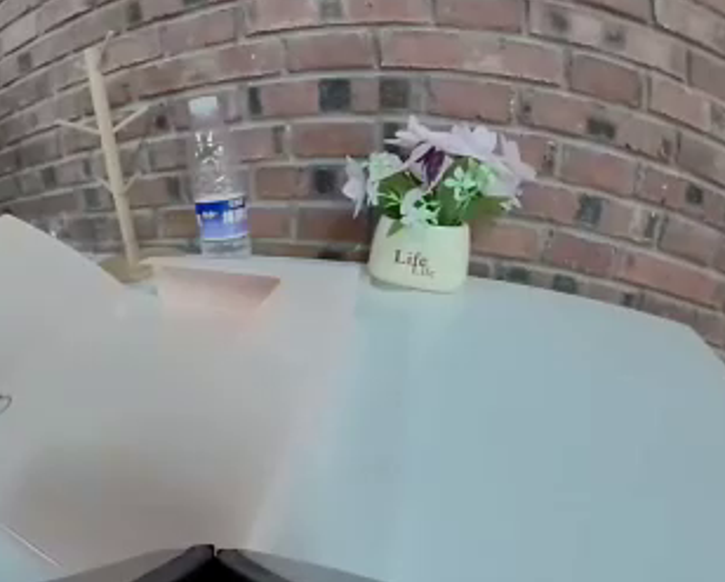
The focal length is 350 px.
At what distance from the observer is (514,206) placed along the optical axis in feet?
1.73

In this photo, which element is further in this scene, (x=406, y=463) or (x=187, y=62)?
(x=187, y=62)

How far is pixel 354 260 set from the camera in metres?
0.57

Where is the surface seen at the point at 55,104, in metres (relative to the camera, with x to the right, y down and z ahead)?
(-0.504, -0.382, 0.467)

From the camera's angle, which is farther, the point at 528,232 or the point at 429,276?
the point at 528,232

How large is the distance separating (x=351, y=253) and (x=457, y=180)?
213mm

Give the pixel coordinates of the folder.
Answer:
[142,401]

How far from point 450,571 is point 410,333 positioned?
0.23 meters

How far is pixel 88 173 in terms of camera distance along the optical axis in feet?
1.71

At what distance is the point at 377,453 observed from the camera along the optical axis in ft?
0.73

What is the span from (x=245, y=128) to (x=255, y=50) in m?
0.11

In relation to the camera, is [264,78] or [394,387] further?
[264,78]

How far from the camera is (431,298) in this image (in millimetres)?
456

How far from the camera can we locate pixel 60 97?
46.3cm

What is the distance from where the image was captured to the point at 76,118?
481 millimetres

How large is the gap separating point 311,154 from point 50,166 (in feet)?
1.68

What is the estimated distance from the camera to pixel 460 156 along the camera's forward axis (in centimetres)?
39.8

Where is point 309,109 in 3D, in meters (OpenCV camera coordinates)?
(-0.058, -0.253, 0.490)
